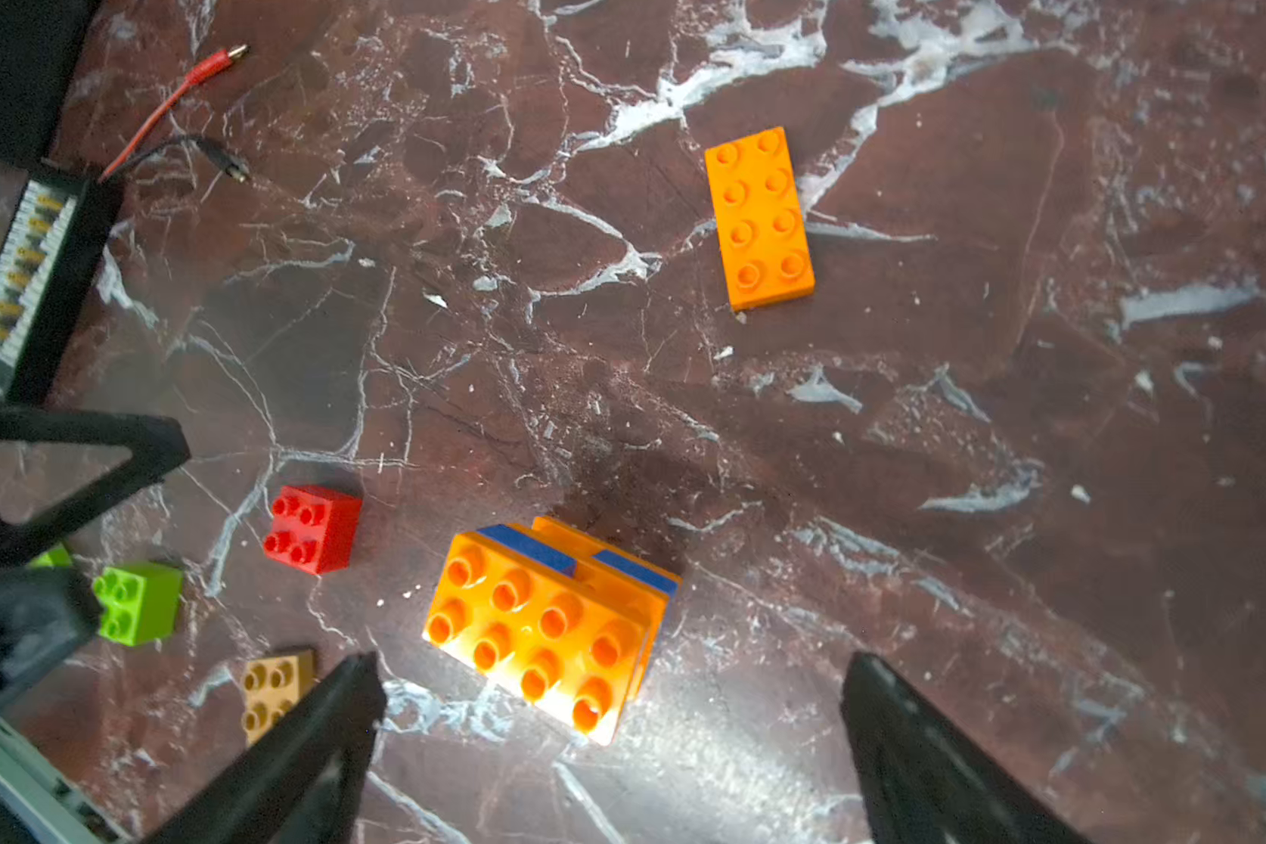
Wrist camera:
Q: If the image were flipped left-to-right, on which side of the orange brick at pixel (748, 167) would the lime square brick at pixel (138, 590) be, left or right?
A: right
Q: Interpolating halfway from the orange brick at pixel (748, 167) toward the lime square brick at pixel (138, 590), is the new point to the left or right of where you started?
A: left
